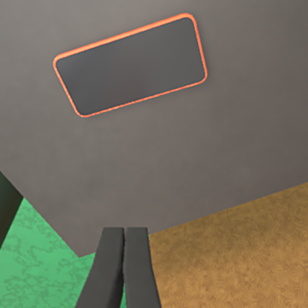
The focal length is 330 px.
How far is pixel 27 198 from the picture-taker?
431 mm

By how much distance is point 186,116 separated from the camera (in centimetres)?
36.9

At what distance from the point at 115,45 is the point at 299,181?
28.3 cm

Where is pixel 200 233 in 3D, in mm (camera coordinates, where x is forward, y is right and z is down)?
(806, 113, 194)

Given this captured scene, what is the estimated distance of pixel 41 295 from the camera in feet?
5.571

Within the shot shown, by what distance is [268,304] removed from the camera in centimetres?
60.9

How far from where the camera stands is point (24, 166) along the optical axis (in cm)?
40.2

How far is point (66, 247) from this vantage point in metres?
1.497

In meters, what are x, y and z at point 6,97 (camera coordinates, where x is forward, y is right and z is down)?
(0.351, -0.157, -0.061)

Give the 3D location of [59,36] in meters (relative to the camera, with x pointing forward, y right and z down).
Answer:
(0.317, -0.091, -0.113)

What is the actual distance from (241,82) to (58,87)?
7.54 inches

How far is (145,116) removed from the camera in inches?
14.47

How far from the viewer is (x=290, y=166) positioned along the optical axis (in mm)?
410

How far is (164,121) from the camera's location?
371 millimetres
